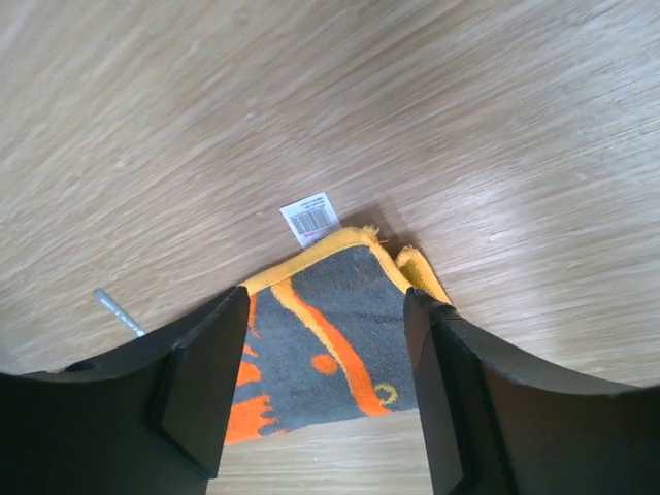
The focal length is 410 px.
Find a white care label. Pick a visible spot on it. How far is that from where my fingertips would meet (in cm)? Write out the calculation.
Where the fingertips would meet: pixel (323, 296), depth ≈ 14.9 cm
White care label: pixel (310, 217), depth ≈ 22.9 cm
Ahead = object depth - fingertip depth = 22.9 - 14.9 = 8.0 cm
Right of the fingertips ≈ -0.9 cm
Down from the fingertips ≈ -3.5 cm
Total distance = sqrt(ahead^2 + right^2 + down^2) = sqrt(8.0^2 + (-0.9)^2 + (-3.5)^2) = 8.8 cm
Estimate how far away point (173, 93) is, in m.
0.22
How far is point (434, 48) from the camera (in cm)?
16.8
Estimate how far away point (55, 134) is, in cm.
25.8
